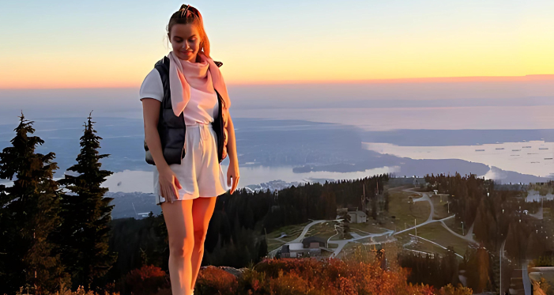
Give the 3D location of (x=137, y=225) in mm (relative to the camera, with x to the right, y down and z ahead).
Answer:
(-3361, 1873, 11551)

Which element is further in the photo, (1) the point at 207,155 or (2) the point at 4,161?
(2) the point at 4,161

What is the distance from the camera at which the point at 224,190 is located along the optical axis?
3.43 meters

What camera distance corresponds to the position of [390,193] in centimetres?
1243

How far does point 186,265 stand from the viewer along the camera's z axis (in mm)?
3281

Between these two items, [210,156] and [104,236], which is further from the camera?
[104,236]

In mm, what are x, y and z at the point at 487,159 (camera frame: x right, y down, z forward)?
(6521, 368, 14562)

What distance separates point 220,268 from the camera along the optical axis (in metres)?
6.75

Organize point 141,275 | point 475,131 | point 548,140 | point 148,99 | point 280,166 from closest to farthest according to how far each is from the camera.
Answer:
1. point 148,99
2. point 141,275
3. point 280,166
4. point 548,140
5. point 475,131

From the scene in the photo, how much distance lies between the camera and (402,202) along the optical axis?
479 inches

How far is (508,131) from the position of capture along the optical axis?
16918 mm

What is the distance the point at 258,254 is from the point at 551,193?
8131 mm

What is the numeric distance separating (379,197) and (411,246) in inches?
69.8

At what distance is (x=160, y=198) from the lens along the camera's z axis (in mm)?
3136

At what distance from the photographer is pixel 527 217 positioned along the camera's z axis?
11553mm

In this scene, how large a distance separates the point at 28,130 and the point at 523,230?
1129 centimetres

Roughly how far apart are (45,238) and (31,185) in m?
1.16

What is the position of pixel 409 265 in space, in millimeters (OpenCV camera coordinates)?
(2794, 2477, 9914)

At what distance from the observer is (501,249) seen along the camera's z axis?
10.6m

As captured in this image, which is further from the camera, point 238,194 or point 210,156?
point 238,194

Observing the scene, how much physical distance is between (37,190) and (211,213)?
8.03 m

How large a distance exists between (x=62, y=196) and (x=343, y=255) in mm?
6991

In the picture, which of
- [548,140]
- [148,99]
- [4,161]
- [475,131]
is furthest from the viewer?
[475,131]
